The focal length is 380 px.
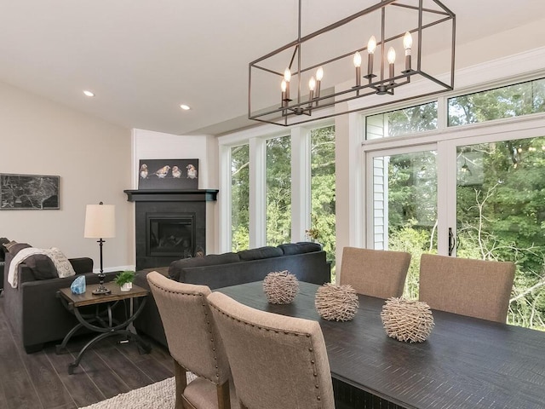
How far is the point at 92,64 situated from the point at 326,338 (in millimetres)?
4963

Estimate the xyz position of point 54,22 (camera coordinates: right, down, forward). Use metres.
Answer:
(-2.40, -2.00, 4.16)

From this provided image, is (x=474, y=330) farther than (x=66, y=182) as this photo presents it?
No

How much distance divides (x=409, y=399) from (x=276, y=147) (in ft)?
17.7

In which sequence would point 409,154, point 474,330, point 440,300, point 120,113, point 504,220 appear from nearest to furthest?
point 474,330, point 440,300, point 504,220, point 409,154, point 120,113

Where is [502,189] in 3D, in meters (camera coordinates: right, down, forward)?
(1.99, -0.13, 3.27)

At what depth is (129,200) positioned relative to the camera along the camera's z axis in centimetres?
749

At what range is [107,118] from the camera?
721cm

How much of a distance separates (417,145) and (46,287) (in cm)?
382

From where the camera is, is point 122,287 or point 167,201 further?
point 167,201

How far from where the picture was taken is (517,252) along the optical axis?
321 centimetres

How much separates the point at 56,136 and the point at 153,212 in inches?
86.3

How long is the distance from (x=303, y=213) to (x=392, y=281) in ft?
10.4

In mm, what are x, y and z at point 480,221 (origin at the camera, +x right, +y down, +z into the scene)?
(1883, 150, 3422)

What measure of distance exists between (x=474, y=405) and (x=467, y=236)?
275cm

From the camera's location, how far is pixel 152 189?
24.0 ft

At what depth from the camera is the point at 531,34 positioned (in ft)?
9.84

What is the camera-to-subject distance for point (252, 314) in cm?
111

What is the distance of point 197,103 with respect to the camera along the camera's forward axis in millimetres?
5777

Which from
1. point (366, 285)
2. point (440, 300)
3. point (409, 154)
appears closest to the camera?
point (440, 300)

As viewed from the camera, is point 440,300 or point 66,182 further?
point 66,182

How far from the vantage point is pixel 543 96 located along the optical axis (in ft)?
9.96

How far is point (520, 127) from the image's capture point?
313 cm
